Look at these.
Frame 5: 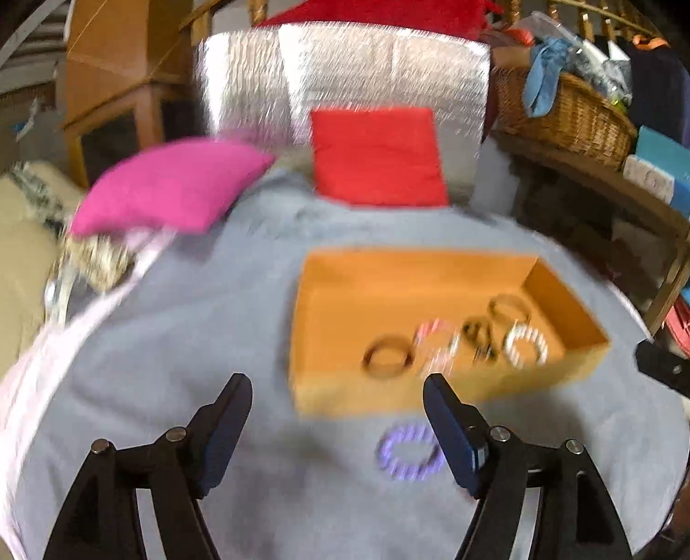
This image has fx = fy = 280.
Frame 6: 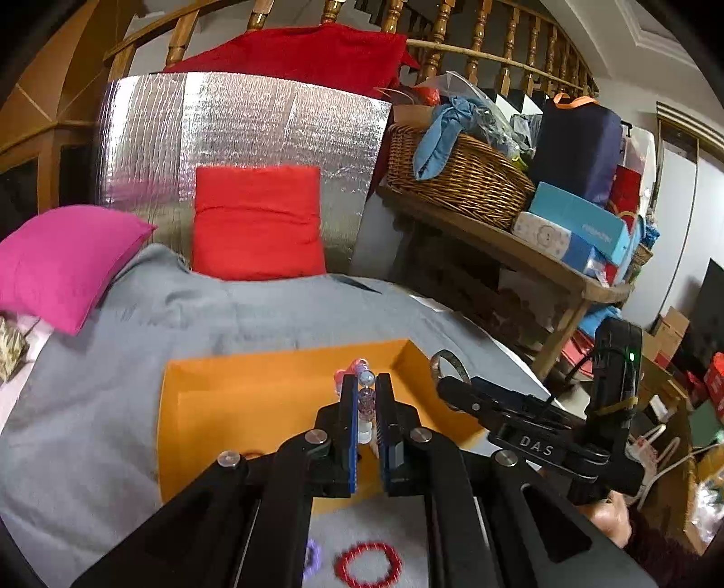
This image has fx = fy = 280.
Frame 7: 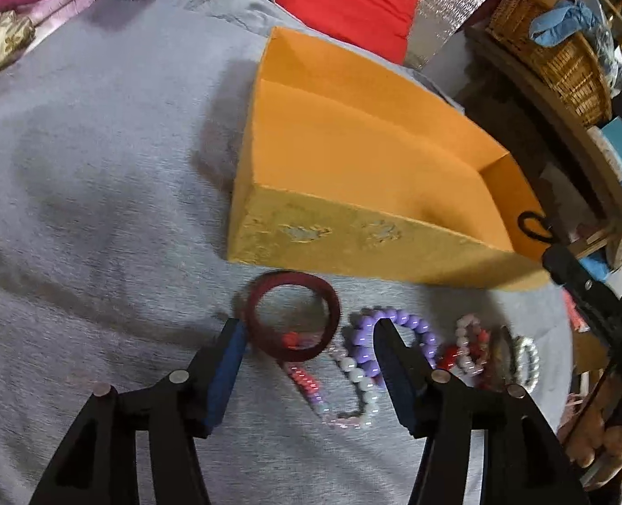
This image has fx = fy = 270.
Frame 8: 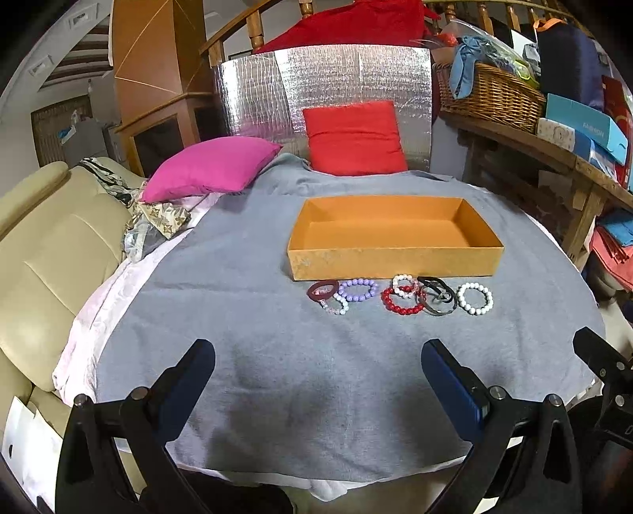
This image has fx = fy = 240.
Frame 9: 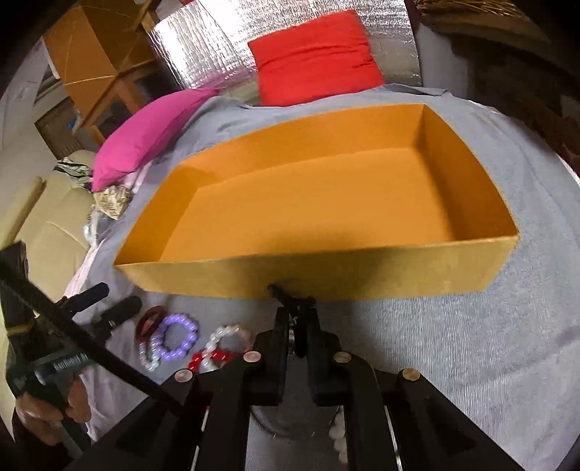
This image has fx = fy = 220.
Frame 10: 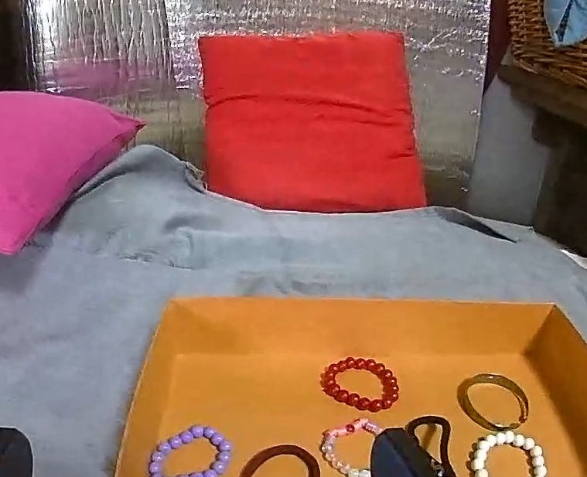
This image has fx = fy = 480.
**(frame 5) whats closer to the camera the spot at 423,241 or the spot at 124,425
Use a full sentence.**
Between the spot at 423,241 and the spot at 124,425, the one more in the foreground is the spot at 124,425.

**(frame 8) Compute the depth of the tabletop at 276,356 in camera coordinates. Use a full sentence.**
The camera is separated from the tabletop at 276,356 by 0.296 metres.

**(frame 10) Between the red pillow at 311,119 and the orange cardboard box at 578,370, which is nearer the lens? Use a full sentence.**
Comparing the orange cardboard box at 578,370 and the red pillow at 311,119, the smaller distance from the camera belongs to the orange cardboard box.

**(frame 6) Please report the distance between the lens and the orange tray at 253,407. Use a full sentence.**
The picture puts the orange tray at 253,407 at a depth of 0.330 metres.

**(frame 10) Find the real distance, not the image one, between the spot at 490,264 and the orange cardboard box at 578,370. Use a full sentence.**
Measured point to point, the spot at 490,264 and the orange cardboard box at 578,370 are 0.268 metres apart.

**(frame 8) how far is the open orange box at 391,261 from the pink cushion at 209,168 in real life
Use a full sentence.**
The 3D distance between the pink cushion at 209,168 and the open orange box at 391,261 comes to 0.516 metres.

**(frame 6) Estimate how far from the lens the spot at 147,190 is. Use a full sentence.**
The distance between the camera and the spot at 147,190 comes out to 0.622 metres.

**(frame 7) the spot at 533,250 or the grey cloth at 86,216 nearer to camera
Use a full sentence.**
From the camera's viewpoint, the closer of the spot at 533,250 and the grey cloth at 86,216 is the grey cloth at 86,216.

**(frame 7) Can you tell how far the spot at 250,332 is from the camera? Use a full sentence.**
The distance between the lens and the spot at 250,332 is 0.117 metres.

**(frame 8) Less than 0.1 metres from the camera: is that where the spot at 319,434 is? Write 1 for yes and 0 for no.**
0

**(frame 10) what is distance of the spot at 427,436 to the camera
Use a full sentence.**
The range from the camera to the spot at 427,436 is 0.326 metres.

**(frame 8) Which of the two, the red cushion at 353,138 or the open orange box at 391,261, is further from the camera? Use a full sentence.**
Looking at the red cushion at 353,138 and the open orange box at 391,261, the one further back is the red cushion.

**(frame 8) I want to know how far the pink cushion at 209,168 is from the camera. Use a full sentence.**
The camera sees the pink cushion at 209,168 at a depth of 0.561 metres.

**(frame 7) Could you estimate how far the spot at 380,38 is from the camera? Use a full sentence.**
The distance between the lens and the spot at 380,38 is 0.516 metres.

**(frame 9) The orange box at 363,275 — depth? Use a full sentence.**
The estimated depth of the orange box at 363,275 from the camera is 0.120 metres.

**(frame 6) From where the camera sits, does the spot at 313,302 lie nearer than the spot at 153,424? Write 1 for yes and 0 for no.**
0

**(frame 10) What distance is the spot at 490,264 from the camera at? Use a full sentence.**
Judging by eye, the spot at 490,264 is 0.611 metres from the camera.

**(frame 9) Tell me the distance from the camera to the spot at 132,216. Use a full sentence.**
Seen from the camera, the spot at 132,216 lies at a depth of 0.423 metres.

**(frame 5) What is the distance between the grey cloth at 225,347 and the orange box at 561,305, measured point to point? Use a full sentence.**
The segment joining the grey cloth at 225,347 and the orange box at 561,305 has a length of 0.455 metres.

